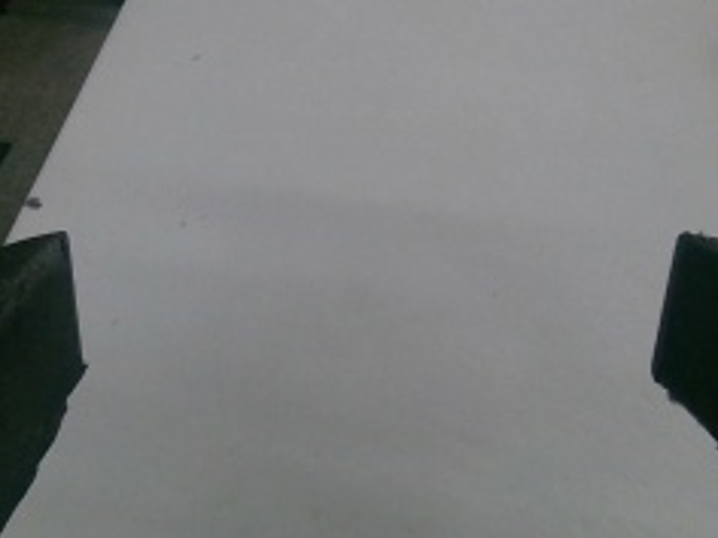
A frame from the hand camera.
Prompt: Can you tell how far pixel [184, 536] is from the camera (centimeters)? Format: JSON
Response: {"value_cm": 12.7}

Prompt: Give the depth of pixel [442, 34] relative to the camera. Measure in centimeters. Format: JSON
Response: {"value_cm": 22.8}

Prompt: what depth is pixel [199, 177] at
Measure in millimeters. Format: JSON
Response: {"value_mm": 180}

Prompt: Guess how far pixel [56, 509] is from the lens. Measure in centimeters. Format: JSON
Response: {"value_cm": 12.7}

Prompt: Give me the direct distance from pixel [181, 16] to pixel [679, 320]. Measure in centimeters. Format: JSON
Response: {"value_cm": 18.7}

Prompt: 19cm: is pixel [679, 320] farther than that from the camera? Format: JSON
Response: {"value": false}

